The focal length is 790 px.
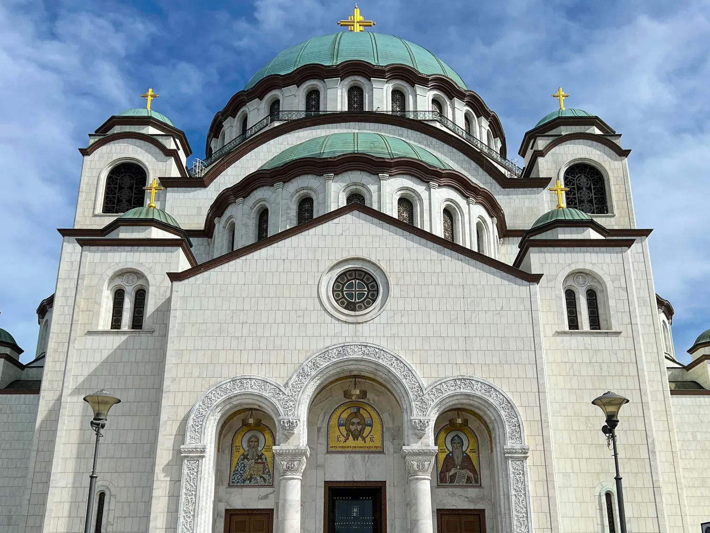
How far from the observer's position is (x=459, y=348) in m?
18.4

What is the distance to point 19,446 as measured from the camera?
2305cm

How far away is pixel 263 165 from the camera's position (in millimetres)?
25642

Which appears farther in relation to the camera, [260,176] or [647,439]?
[260,176]

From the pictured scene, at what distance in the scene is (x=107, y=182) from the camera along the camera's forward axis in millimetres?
26289

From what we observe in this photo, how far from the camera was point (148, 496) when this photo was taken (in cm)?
1754

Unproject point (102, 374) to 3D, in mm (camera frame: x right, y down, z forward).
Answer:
(-6054, 2585, 18940)

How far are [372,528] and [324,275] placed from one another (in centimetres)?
601

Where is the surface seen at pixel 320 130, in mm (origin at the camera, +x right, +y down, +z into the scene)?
(-1206, -4790, 27791)

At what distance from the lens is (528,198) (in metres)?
26.2

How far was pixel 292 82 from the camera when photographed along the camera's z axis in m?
30.7

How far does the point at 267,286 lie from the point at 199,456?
418 cm

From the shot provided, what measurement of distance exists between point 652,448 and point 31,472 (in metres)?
14.7

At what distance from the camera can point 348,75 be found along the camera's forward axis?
30.4 meters

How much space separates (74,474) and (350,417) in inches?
256

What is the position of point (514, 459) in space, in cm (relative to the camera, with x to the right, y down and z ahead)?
(347, 420, 1728)

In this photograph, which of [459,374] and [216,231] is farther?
[216,231]

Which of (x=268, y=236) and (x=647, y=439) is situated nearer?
(x=647, y=439)

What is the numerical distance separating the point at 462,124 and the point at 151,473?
62.6ft

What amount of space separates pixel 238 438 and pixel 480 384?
5.89m

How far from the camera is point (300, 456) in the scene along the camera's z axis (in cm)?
1729
